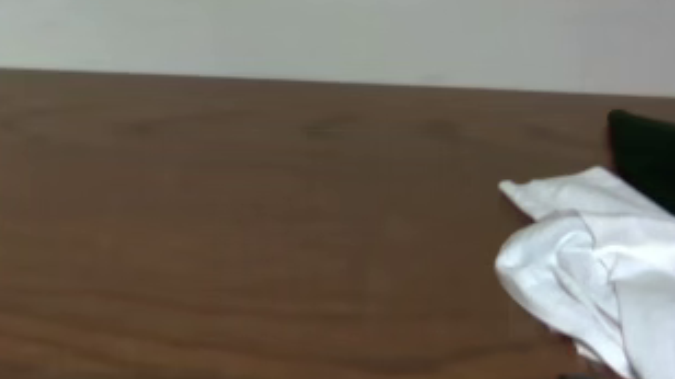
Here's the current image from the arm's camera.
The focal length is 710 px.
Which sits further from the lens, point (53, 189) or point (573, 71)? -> Point (573, 71).
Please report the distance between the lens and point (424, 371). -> 13.6 inches.
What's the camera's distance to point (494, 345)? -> 14.4 inches.
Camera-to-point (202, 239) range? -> 16.2 inches.
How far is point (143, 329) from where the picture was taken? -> 13.5 inches.
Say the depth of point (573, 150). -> 21.8 inches.
